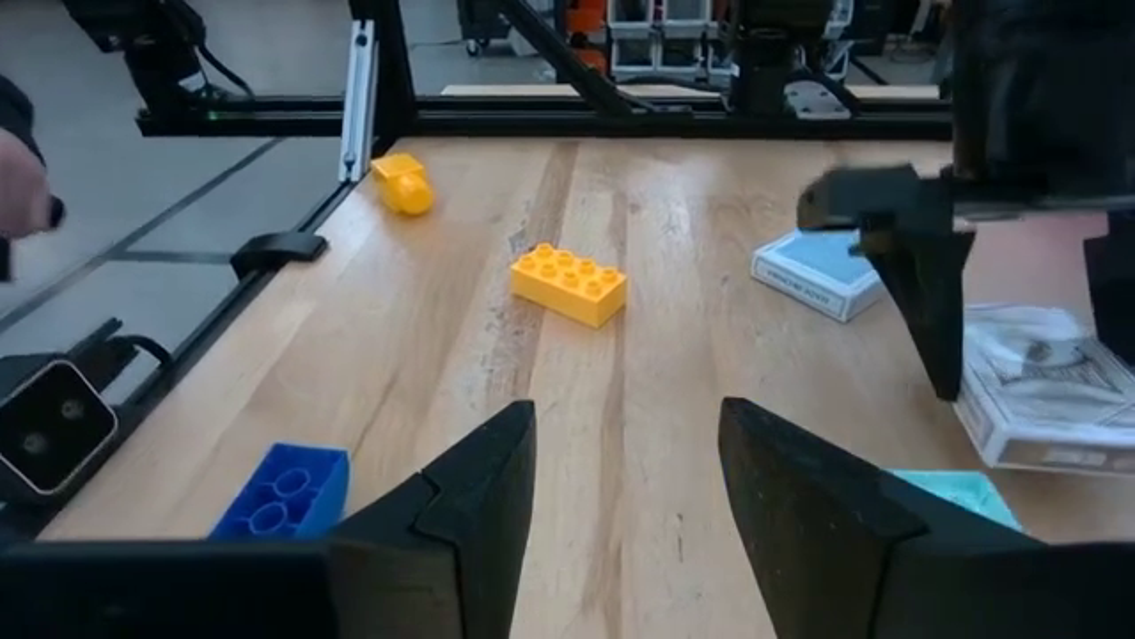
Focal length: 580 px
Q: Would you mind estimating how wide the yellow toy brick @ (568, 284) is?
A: 3.5 centimeters.
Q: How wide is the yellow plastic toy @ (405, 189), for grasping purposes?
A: 3.7 centimeters.
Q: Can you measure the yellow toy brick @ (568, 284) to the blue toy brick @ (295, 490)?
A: 17.1 centimeters.
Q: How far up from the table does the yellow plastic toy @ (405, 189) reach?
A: 3.1 centimeters.
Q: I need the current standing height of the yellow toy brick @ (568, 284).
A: 2.3 centimeters.
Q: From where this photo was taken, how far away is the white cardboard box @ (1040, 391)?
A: 22.4 centimeters.
